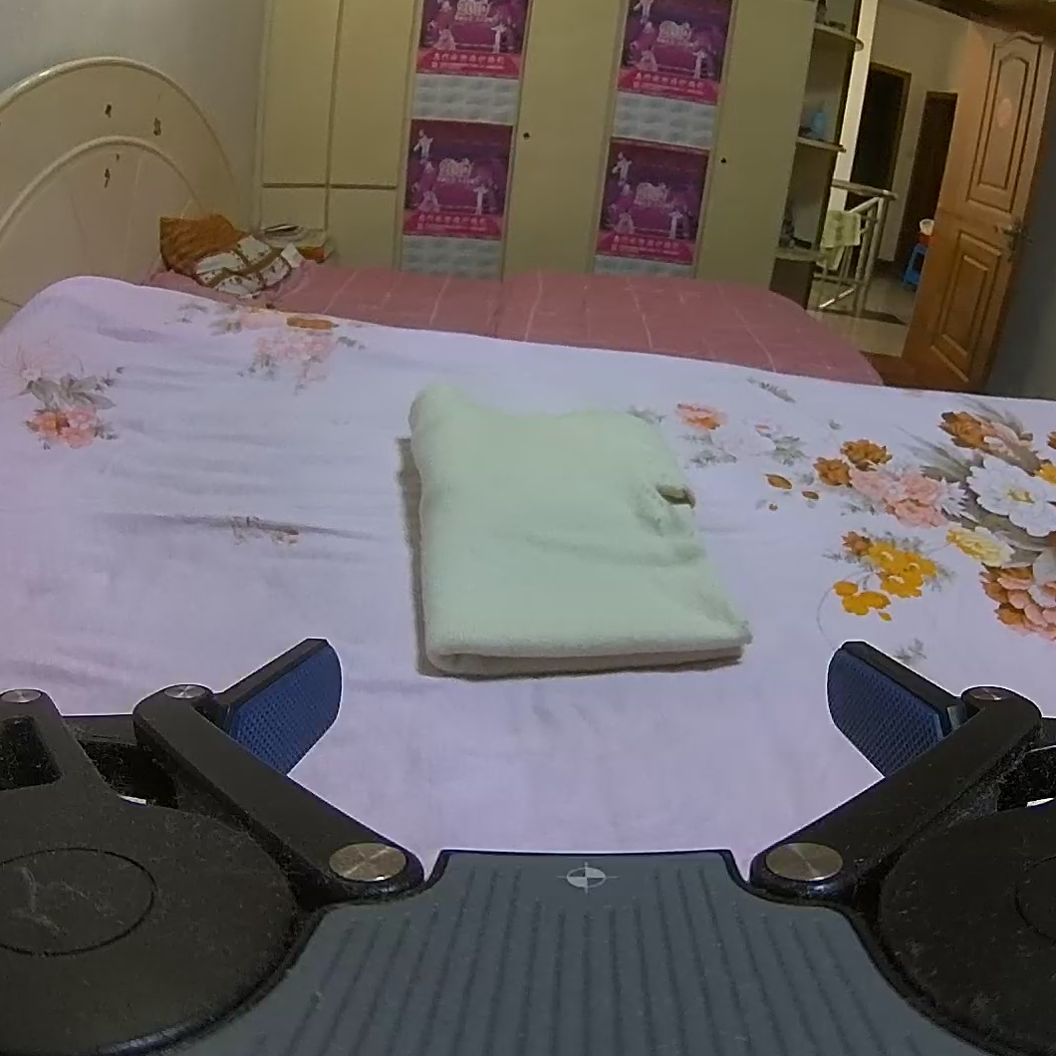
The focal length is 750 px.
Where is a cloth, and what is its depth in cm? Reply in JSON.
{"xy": [578, 564], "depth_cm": 45.7}
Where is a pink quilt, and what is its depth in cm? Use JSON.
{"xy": [666, 317], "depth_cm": 197.2}
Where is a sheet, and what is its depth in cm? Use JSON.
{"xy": [157, 487], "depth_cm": 48.9}
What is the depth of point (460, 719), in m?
0.363
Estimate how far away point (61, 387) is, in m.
0.556
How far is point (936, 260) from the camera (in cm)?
350.9
